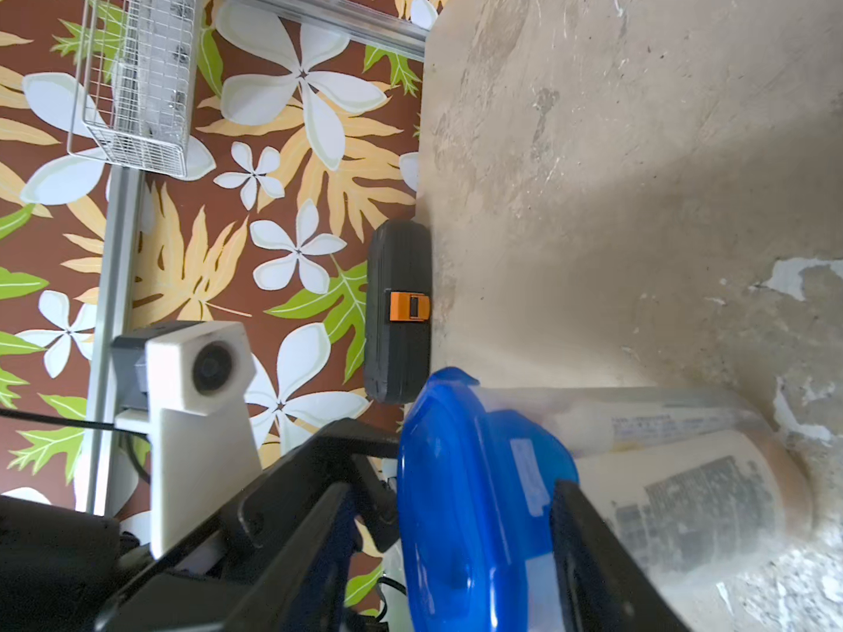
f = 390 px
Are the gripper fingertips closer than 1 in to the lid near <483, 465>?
Yes.
